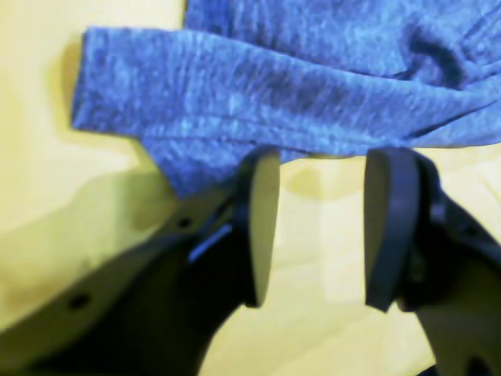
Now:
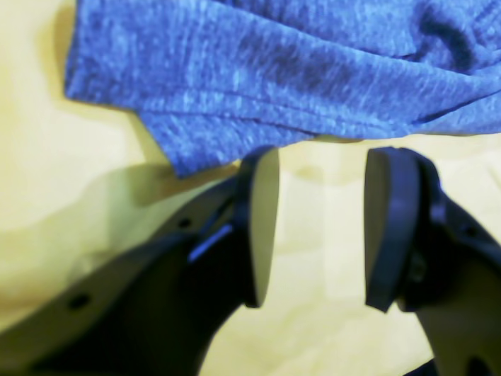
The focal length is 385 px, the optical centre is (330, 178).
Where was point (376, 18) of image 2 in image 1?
[366, 41]
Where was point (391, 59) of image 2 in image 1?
[381, 79]
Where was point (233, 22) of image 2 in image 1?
[228, 52]
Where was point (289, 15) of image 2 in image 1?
[281, 43]
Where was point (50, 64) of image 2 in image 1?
[57, 97]
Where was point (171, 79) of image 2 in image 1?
[170, 107]
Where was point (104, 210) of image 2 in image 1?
[108, 231]
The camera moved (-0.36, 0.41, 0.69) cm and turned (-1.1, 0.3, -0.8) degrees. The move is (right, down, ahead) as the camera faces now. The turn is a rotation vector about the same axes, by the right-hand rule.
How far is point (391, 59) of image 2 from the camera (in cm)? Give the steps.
In image 1: (381, 79)
Lens distortion: small
Corrected for the turn = (381, 79) rotated by (1.1, -0.3, 0.8) degrees = (381, 72)
Shift in y = 72 - 59 = 13 px
Pixels from centre = 72 - 178 = -106 px
Depth = (focal length * move down - pixels from centre * move ahead) / shift = (385 * 0.41 - (-106) * 0.69) / 13 = (157.85 - (-73.14)) / 13 = 230.99 / 13 = 17.8 cm
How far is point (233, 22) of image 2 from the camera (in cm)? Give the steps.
In image 1: (228, 52)
Lens distortion: small
Corrected for the turn = (228, 52) rotated by (1.1, -0.3, 0.8) degrees = (227, 42)
Shift in y = 42 - 22 = 20 px
Pixels from centre = 42 - 178 = -136 px
Depth = (focal length * move down - pixels from centre * move ahead) / shift = (385 * 0.41 - (-136) * 0.69) / 20 = (157.85 - (-93.84)) / 20 = 251.69 / 20 = 12.6 cm
